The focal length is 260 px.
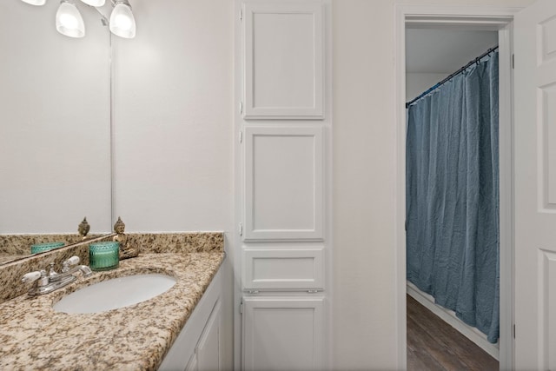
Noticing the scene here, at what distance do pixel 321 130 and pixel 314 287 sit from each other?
2.65ft

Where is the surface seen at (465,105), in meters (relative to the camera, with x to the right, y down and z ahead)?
(1.45, -0.62, 2.02)

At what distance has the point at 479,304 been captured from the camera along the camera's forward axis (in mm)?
1922

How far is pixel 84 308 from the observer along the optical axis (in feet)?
2.88

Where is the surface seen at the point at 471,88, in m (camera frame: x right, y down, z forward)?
(1.44, -0.73, 1.94)

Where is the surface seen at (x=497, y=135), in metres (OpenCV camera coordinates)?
(1.48, -0.33, 1.75)

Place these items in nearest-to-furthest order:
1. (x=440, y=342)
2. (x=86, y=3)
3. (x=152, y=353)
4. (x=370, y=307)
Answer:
(x=152, y=353), (x=86, y=3), (x=370, y=307), (x=440, y=342)

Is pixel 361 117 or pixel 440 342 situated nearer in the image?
pixel 361 117

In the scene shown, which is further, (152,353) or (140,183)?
(140,183)

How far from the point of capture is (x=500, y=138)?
4.97 ft

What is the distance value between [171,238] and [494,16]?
6.98 feet

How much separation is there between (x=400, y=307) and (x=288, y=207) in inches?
31.9

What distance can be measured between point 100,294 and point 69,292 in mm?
114

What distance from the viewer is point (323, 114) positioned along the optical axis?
134 centimetres

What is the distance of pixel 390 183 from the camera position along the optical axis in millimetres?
1422

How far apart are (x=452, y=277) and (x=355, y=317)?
4.38 feet

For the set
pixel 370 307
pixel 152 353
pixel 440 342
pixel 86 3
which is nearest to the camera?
pixel 152 353

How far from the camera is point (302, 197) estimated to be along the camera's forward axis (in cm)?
134

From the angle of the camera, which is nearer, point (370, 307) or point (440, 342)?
point (370, 307)

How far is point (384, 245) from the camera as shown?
142cm

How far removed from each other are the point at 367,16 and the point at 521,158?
3.73 feet

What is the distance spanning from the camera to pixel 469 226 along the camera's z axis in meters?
1.95

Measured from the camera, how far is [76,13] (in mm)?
1058
